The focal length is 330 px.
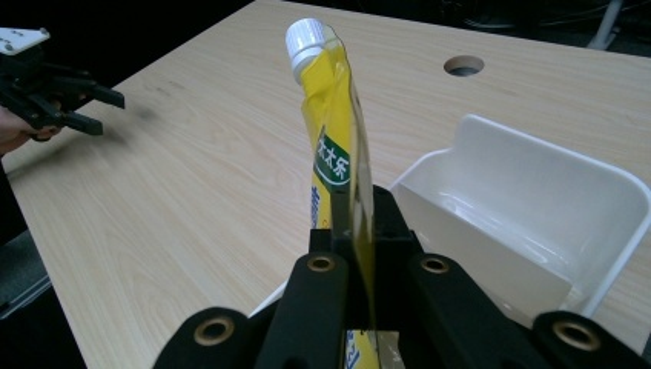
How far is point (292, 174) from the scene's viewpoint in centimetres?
37.8

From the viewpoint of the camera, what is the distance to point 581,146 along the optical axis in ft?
1.03

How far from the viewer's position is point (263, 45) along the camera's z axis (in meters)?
0.61

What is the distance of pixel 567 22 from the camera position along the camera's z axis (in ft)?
4.86

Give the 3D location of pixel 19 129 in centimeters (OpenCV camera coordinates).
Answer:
(-42.4, -7.5, 46.0)

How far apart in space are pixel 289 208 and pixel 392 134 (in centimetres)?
14.5

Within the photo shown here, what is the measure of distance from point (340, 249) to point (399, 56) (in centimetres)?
46.2

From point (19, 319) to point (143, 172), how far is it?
0.26 metres

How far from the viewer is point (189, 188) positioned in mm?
404

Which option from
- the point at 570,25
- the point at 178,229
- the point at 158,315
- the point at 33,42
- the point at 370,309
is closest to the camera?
the point at 370,309

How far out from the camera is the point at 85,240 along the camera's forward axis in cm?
38.7

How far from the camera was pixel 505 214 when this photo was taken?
10.69 inches

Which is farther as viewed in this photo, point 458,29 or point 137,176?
point 458,29

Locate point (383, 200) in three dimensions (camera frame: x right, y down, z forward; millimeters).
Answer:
(18, 5, 102)

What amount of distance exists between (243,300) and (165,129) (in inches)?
12.83

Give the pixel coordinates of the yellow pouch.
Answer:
(335, 145)

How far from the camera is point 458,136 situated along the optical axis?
0.859ft

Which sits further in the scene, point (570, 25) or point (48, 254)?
point (570, 25)
